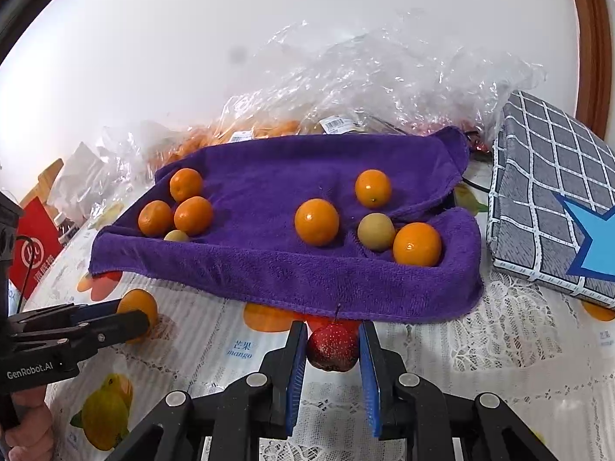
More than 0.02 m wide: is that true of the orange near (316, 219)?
yes
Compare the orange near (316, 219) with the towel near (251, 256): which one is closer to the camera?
the towel
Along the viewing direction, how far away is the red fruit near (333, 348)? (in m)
about 0.108 m
